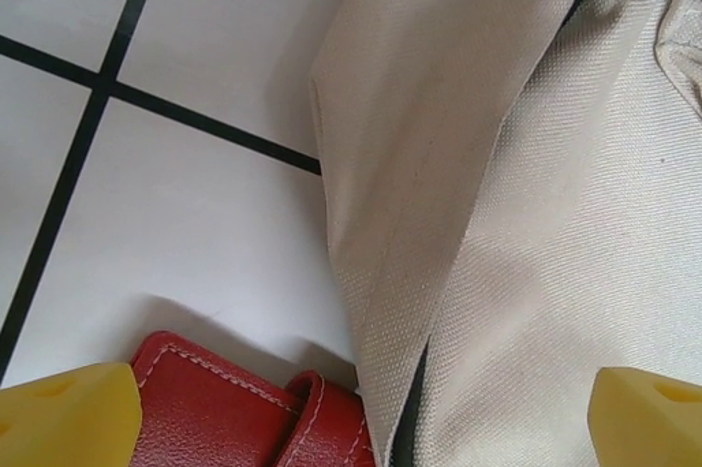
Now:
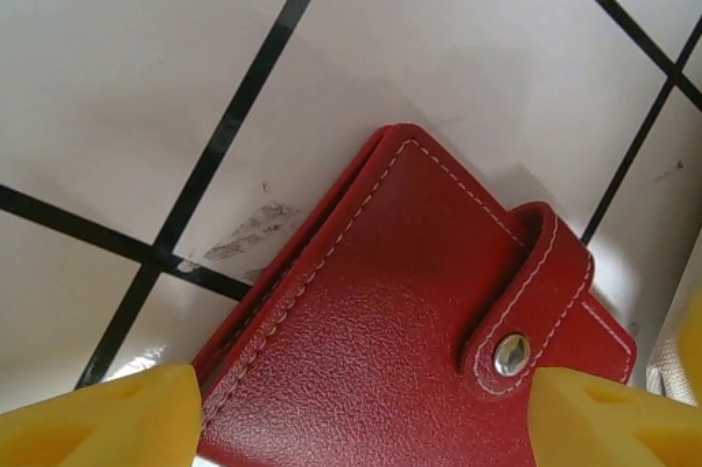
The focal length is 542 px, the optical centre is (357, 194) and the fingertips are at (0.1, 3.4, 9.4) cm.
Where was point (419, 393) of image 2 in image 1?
out of view
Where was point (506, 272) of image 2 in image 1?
[279, 442]
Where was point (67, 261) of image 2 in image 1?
out of view
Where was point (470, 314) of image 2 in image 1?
out of view
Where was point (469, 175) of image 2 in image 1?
[227, 366]
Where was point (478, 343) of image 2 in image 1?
out of view
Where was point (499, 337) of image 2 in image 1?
out of view
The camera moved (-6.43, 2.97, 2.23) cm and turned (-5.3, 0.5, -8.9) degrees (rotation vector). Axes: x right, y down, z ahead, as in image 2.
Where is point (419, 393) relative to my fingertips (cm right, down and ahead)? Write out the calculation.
Match in image 1: out of view, so can't triangulate
Estimated depth ≈ 11.6 cm
Right of the camera = (x − centre x) × depth / focal length = (419 − 357) × 11.6 / 542 = 1.3 cm
Down from the camera = (y − centre y) × depth / focal length = (393 − 194) × 11.6 / 542 = 4.3 cm
From the fingertips = (right, down, depth) − fingertips = (1.3, 4.3, 11.6) − (0.1, 3.4, 9.4) = (1.2, 0.9, 2.2) cm
Between the fingers? no
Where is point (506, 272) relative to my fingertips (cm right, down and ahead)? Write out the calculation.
Match in image 1: (279, 442)
Lens distortion: small
With the camera's turn undone = (279, 442) rotated by (5.3, -0.5, 8.9) degrees = (245, 370)
Parallax in x = 245 − 506 = -261 px
Pixels from centre = 245 − 357 = -112 px
Depth = (focal length × move right − pixels from centre × move ahead) / parallax = (542 × (-6.43) − (-112) × 2.23) / (-261) = (-3485.06 − (-249.76)) / (-261) = -3235.3 / (-261) = 12.4 cm
Right of the camera = (x − centre x) × depth / focal length = (506 − 357) × 12.4 / 542 = 3.4 cm
Down from the camera = (y − centre y) × depth / focal length = (272 − 194) × 12.4 / 542 = 1.8 cm
From the fingertips = (right, down, depth) − fingertips = (3.4, 1.8, 12.4) − (0.1, 3.4, 9.4) = (3.3, -1.6, 3.0) cm
Between the fingers? no
